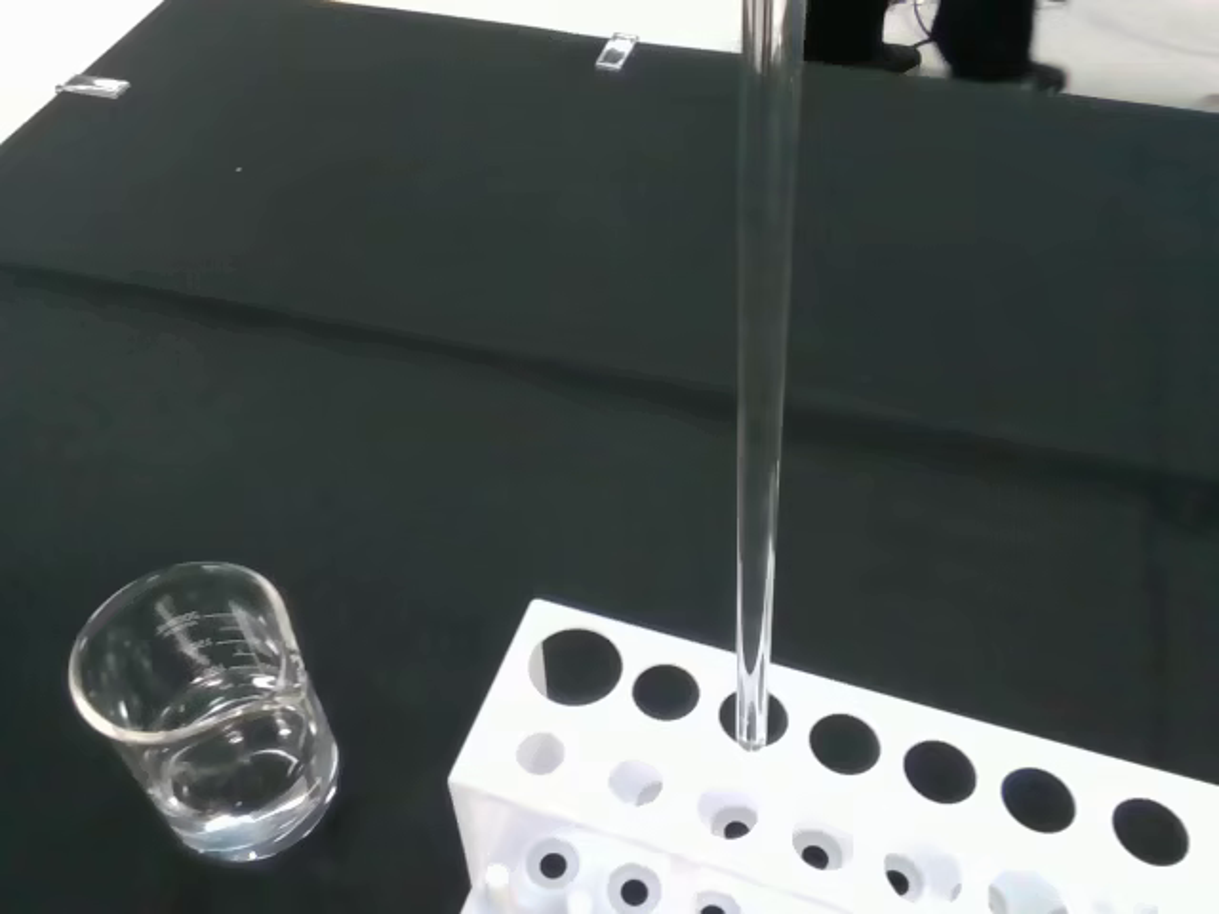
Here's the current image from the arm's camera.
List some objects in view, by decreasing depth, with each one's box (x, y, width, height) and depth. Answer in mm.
clear plastic clip: [596, 32, 42, 40], 839 mm
clear plastic clip: [55, 74, 75, 27], 820 mm
clear glass beaker: [69, 562, 270, 299], 432 mm
white test tube rack: [450, 602, 769, 312], 362 mm

